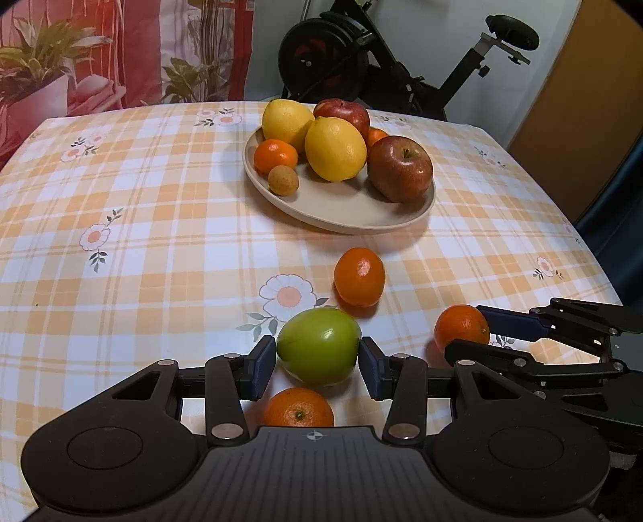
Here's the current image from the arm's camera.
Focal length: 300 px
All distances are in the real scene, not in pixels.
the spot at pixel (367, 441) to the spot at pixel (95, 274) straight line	22.7 centimeters
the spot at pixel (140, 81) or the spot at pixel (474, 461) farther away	The spot at pixel (140, 81)
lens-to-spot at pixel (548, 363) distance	21.4 centimeters
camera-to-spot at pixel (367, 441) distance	5.8 centimeters
